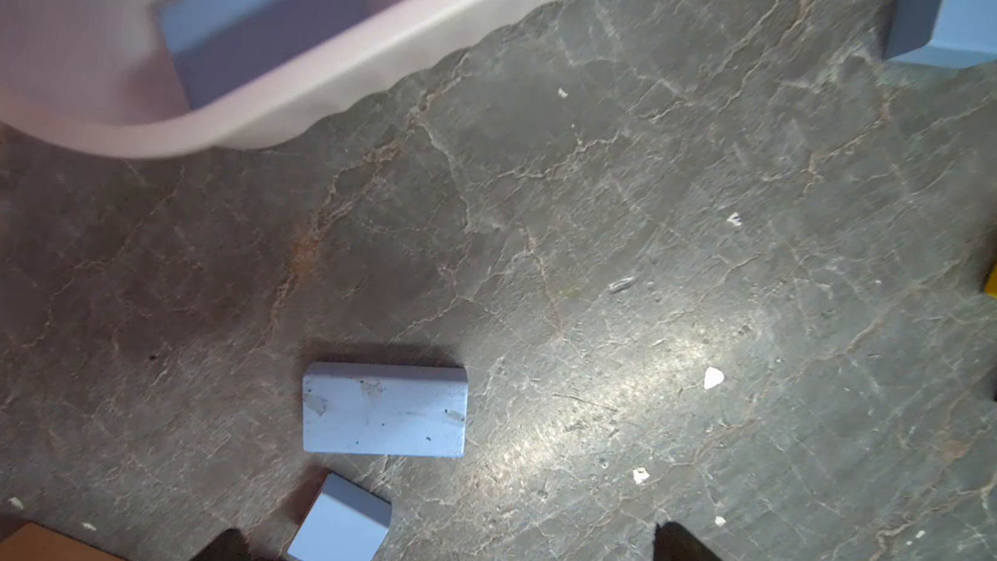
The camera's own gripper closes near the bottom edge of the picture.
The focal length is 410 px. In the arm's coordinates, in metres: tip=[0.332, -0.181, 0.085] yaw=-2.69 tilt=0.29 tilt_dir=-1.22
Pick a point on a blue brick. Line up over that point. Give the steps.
Blue brick: pixel (340, 536)
Going straight down, the gripper lands at: (447, 427)
Offset right in the picture ≈ -0.042 m
Offset up in the picture ≈ -0.042 m
Picture right, in the arm's axes = (cos(yaw), sin(yaw)) = (cos(-2.69), sin(-2.69)) = (-0.900, -0.436)
Picture up, in the arm's axes = (-sin(yaw), cos(yaw)) = (0.436, -0.900)
Move = offset right · picture right + offset up · picture up = -0.042 · (-0.900, -0.436) + (-0.042) · (0.436, -0.900) = (0.019, 0.056) m
Goal = tip + move = (0.332, -0.181) + (0.019, 0.056) = (0.351, -0.125) m
Length of the move = √(0.019² + 0.056²) = 0.059 m
Lined up before the move (within 0.02 m)? 0.059 ≥ 0.02, so no
